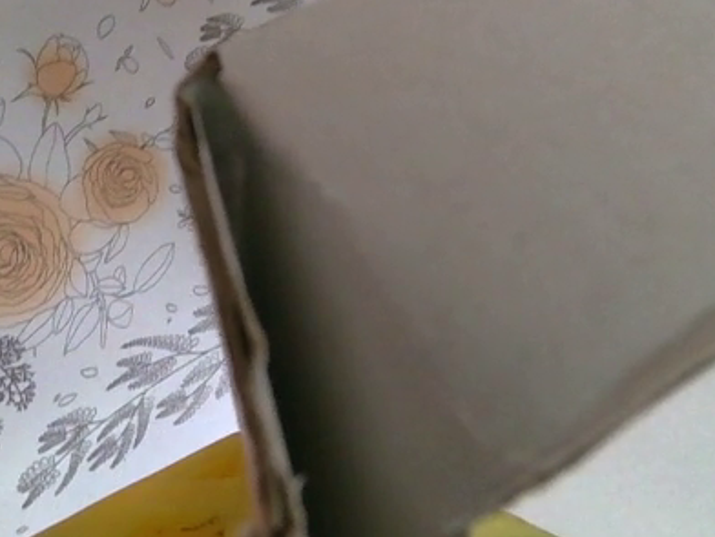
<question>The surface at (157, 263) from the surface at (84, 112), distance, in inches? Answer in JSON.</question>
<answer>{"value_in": 2.2}</answer>
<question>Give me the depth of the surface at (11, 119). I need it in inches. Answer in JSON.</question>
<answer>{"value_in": 7.6}</answer>
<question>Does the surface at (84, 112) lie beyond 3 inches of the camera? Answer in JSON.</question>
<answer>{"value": true}</answer>
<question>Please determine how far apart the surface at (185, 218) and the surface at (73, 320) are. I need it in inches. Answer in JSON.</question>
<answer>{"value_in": 2.0}</answer>
